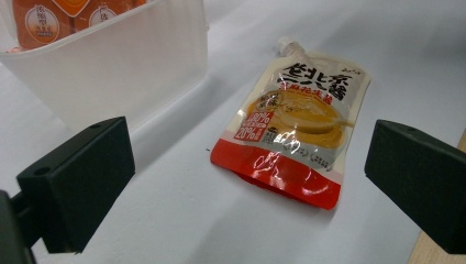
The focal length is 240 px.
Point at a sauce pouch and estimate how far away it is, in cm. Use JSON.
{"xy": [280, 146], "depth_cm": 16.4}
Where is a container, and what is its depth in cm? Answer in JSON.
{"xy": [115, 70], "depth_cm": 15.5}
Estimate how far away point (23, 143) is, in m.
0.20
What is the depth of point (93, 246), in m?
0.15
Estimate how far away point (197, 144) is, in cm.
19.2
